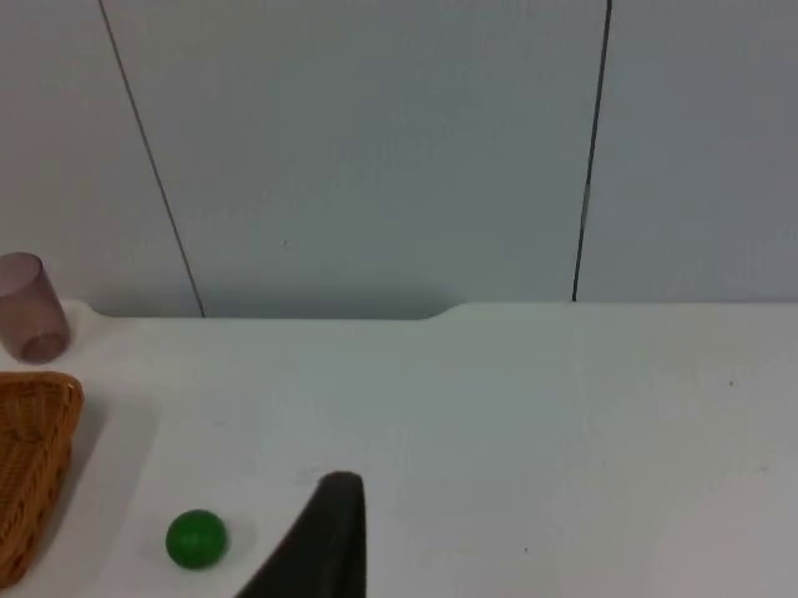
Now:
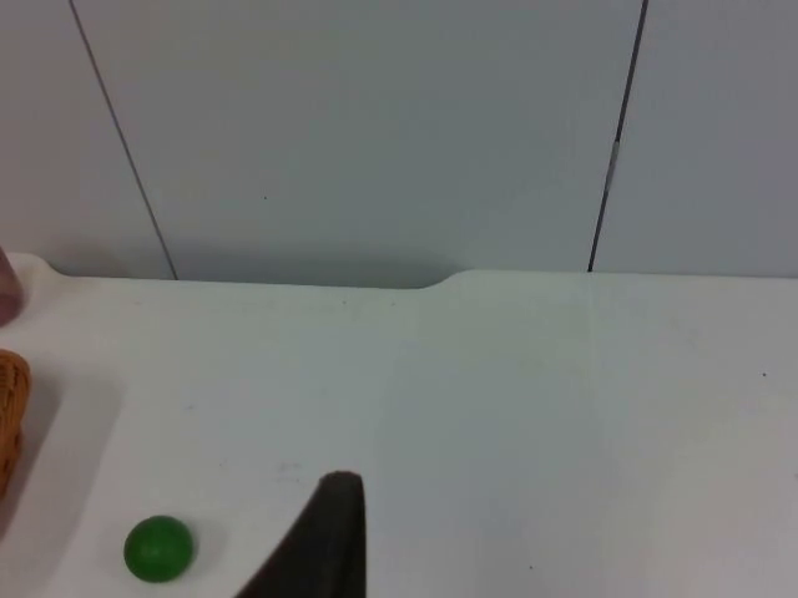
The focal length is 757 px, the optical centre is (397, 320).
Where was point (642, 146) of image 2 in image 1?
[610, 186]
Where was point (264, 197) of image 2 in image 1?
[284, 241]
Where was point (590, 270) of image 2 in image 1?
[574, 300]
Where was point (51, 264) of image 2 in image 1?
[93, 307]
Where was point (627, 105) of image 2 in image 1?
[594, 151]
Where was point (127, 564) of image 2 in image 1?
[169, 552]
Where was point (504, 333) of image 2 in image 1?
[498, 354]
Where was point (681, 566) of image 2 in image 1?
[658, 545]
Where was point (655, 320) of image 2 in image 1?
[632, 341]
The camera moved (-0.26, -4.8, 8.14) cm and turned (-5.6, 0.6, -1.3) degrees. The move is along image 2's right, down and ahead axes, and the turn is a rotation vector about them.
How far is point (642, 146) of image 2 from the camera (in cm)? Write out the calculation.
Match in image 1: (610, 186)
Lens distortion: small
Corrected for the turn = (610, 186) rotated by (5.6, -0.6, 1.3) degrees = (610, 114)
Shift in x = 610 - 642 = -32 px
Pixels from centre = 610 - 397 = 213 px
Depth = (focal length * move right - pixels from centre * move ahead) / shift = (757 * (-0.26) - 213 * 8.14) / (-32) = (-196.82 - 1733.82) / (-32) = -1930.64 / (-32) = 60.3 cm
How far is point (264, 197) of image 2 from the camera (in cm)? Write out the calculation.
Match in image 1: (284, 241)
Lens distortion: small
Corrected for the turn = (284, 241) rotated by (5.6, -0.6, 1.3) degrees = (277, 162)
Shift in y = 162 - 197 = -35 px
Pixels from centre = 162 - 320 = -158 px
Depth = (focal length * move down - pixels from centre * move ahead) / shift = (757 * (-4.8) - (-158) * 8.14) / (-35) = (-3633.6 - (-1286.12)) / (-35) = -2347.48 / (-35) = 67.1 cm
